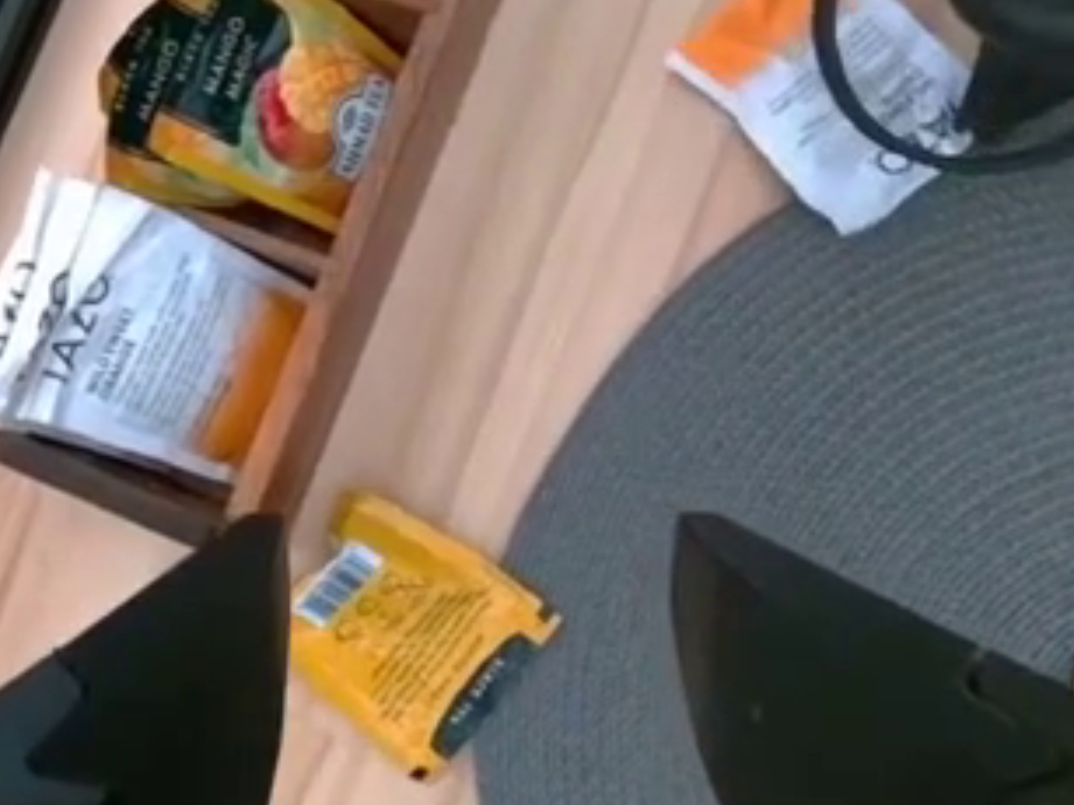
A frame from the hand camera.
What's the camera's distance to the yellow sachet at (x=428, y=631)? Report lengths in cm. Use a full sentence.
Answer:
Measured from the camera, the yellow sachet at (x=428, y=631) is 33 cm away.
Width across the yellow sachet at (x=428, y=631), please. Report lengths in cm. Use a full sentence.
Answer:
Measured across, the yellow sachet at (x=428, y=631) comes to 6 cm.
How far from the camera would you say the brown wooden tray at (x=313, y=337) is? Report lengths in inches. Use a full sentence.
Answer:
The distance between the lens and the brown wooden tray at (x=313, y=337) is 12 in.
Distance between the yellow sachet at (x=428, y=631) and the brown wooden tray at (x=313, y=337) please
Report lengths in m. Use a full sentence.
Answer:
Measured point to point, the yellow sachet at (x=428, y=631) and the brown wooden tray at (x=313, y=337) are 0.09 m apart.
